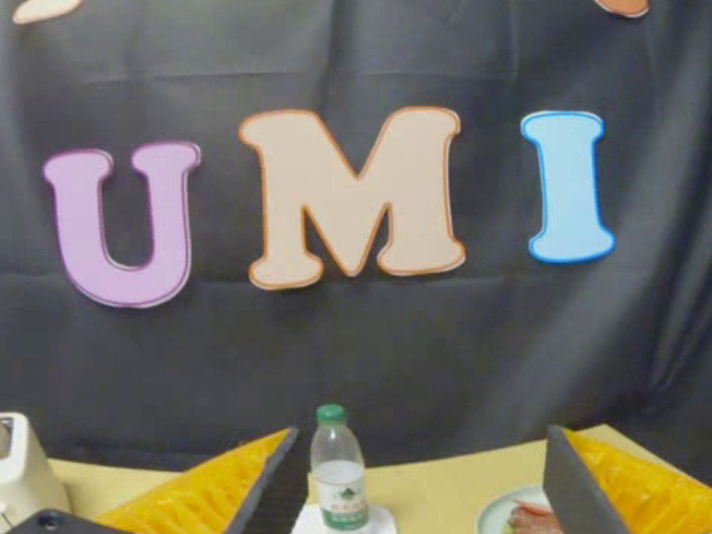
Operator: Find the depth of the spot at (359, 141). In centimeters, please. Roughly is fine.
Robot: 78
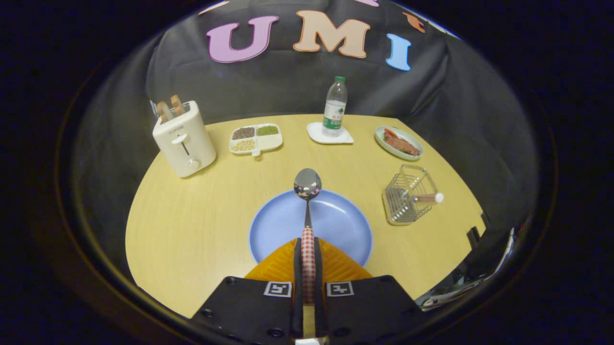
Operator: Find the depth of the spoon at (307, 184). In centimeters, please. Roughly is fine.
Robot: 20
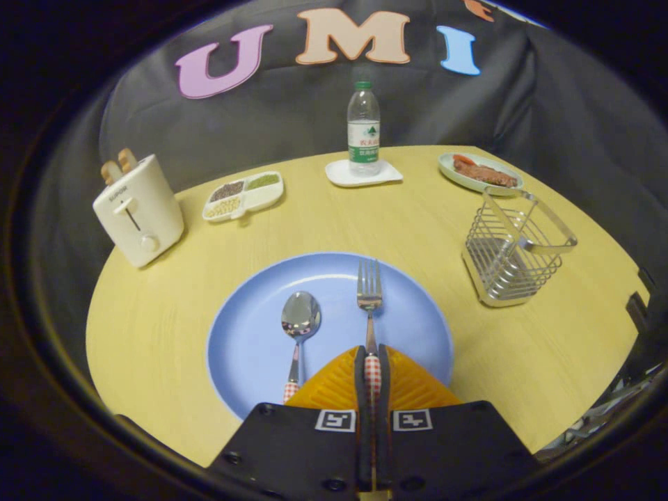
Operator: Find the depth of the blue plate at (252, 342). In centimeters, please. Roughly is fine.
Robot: 18
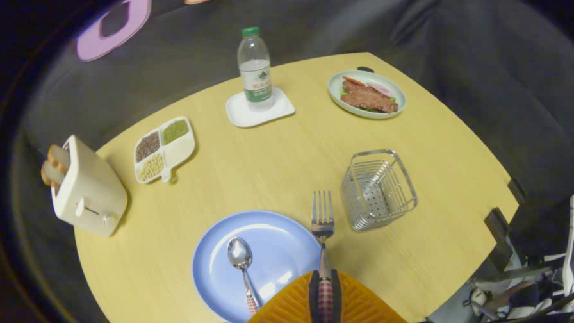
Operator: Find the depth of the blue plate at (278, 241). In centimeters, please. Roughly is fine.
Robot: 29
